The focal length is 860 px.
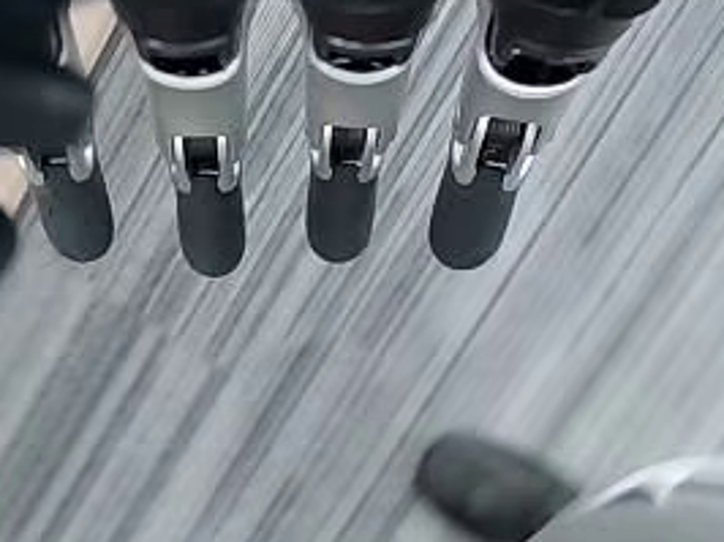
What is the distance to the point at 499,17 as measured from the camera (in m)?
0.12

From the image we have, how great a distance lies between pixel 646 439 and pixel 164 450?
13.02 inches

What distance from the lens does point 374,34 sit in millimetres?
135

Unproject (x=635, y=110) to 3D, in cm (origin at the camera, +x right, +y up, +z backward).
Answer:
(17.4, 10.0, -65.3)

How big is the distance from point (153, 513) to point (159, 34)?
0.54 meters

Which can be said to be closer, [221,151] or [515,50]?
[515,50]

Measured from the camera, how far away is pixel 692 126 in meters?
0.65

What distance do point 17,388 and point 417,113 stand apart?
353 mm

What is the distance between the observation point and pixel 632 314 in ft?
2.07

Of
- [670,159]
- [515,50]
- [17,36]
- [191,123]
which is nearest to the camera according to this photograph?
[17,36]

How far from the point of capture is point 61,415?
61.4cm

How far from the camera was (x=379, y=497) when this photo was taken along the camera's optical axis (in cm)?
60.7

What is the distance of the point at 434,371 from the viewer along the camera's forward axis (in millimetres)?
623

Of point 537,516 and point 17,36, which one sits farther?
point 537,516

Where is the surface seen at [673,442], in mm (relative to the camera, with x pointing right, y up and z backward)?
(204, -118, -617)

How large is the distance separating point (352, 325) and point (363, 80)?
0.48m

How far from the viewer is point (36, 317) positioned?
2.057ft

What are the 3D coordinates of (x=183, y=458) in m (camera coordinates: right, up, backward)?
(-0.128, -0.136, -0.610)

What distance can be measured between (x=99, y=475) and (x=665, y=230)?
42.6 centimetres

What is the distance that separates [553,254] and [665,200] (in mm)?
76

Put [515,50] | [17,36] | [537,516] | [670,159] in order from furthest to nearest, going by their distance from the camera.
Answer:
[670,159] > [537,516] > [515,50] > [17,36]

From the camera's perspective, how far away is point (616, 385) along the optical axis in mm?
622

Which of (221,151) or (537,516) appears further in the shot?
(537,516)
